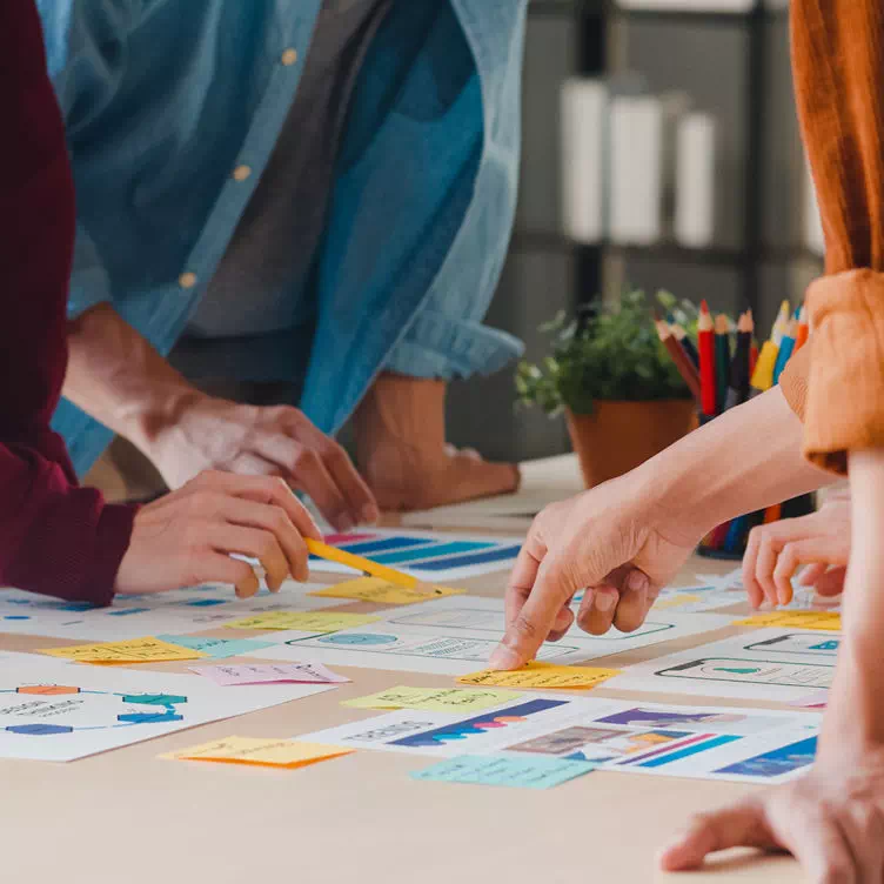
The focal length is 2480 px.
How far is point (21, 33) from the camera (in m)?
1.82
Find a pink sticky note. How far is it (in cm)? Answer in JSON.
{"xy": [269, 674], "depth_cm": 143.3}
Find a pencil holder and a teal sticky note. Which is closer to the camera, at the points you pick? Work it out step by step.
Pencil holder: pixel (742, 526), depth ≈ 189.9 cm
Teal sticky note: pixel (506, 771), depth ≈ 124.1 cm
Depths: 124.1 < 189.9
Closer to the camera: teal sticky note
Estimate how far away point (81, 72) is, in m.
2.09
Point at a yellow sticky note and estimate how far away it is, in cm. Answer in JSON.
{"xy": [259, 751], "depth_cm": 127.8}
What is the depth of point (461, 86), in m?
2.38
